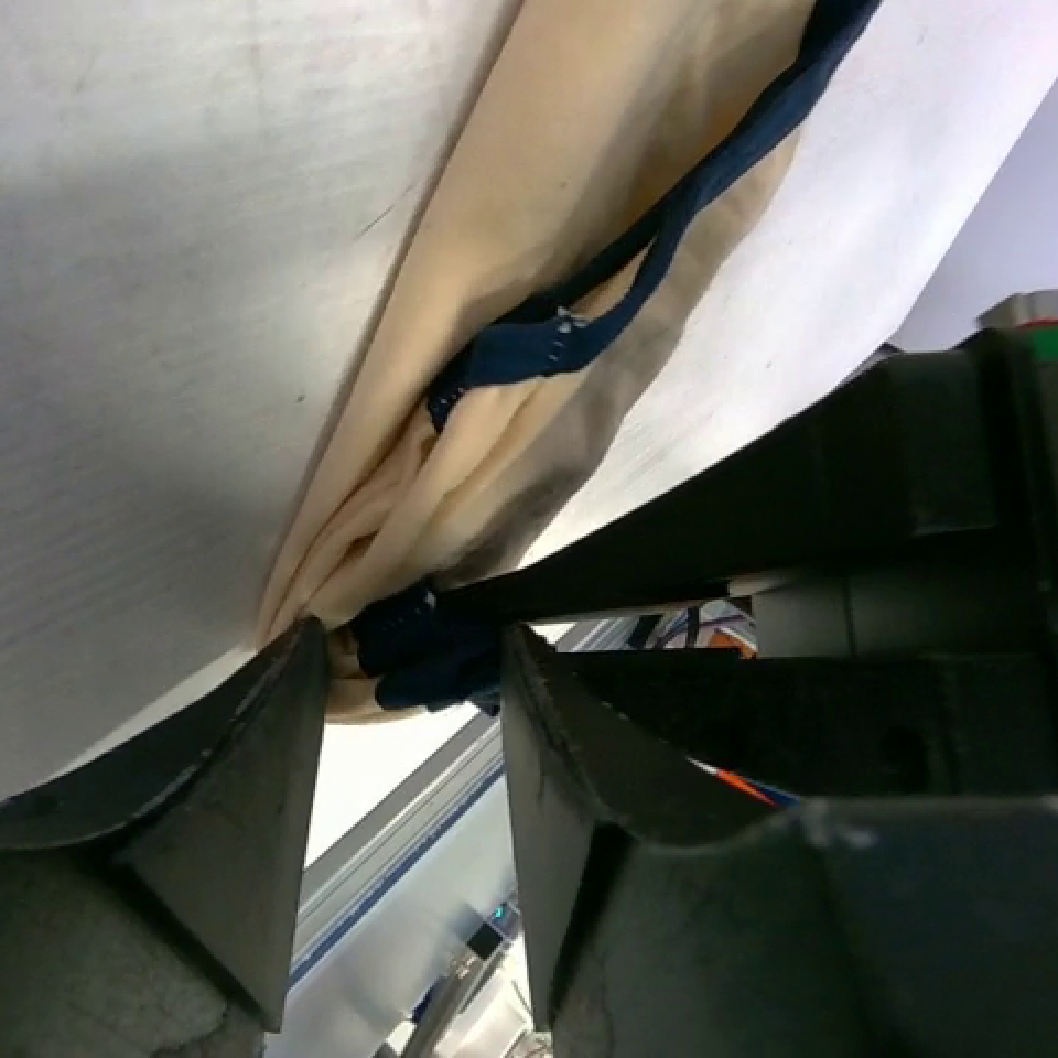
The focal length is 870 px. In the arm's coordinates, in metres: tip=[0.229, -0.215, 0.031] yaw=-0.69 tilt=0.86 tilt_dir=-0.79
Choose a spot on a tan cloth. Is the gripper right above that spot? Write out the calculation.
Tan cloth: pixel (607, 98)
Spot straight below the gripper: (325, 568)
Error right in the image ≈ 0.052 m
Error up in the image ≈ 0.070 m
Image right, in the arm's axes = (cos(yaw), sin(yaw)) = (cos(-0.69), sin(-0.69)) = (0.771, -0.637)
Image up, in the arm's axes = (-sin(yaw), cos(yaw)) = (0.637, 0.771)
Move = error right * image right + error up * image up = 0.052 * (0.771, -0.637) + 0.070 * (0.637, 0.771) = (0.085, 0.021) m
Goal = tip + move = (0.229, -0.215) + (0.085, 0.021) = (0.314, -0.194) m
Distance to move = sqrt(0.085^2 + 0.021^2) = 0.088 m
Lined up (within 0.02 m)? 0.088 >= 0.02, so no
